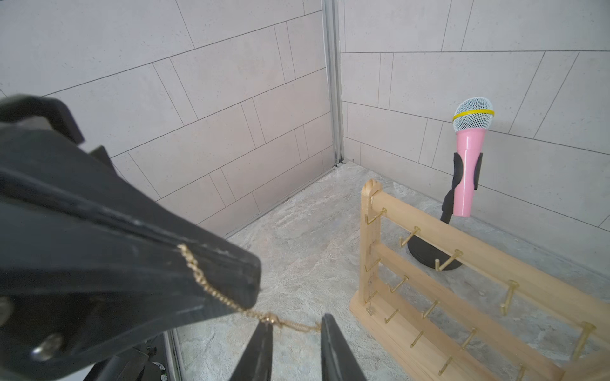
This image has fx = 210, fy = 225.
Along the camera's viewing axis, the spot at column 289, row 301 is 48.0 cm out.
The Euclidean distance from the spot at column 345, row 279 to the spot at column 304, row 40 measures 62.2 cm.
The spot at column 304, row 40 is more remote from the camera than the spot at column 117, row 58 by 18.9 cm.
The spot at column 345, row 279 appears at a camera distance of 48.9 cm.
